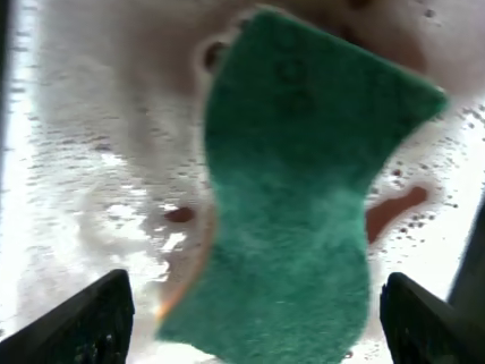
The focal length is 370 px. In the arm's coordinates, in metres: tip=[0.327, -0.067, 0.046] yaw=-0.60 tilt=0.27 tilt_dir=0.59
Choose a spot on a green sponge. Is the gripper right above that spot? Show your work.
Green sponge: at (289, 184)
Where the gripper would land: (246, 246)
Offset right in the picture ≈ 0.013 m
Offset up in the picture ≈ 0.022 m
Picture right, in the arm's axes = (cos(yaw), sin(yaw)) = (cos(-0.60), sin(-0.60)) = (0.825, -0.565)
Picture up, in the arm's axes = (-sin(yaw), cos(yaw)) = (0.565, 0.825)
Move = offset right × picture right + offset up × picture up = 0.013 × (0.825, -0.565) + 0.022 × (0.565, 0.825) = (0.023, 0.011) m
Goal = tip + move = (0.327, -0.067) + (0.023, 0.011) = (0.350, -0.056) m
Distance to move = √(0.023² + 0.011²) = 0.025 m
Lined up (within 0.02 m)? 0.025 ≥ 0.02, so no
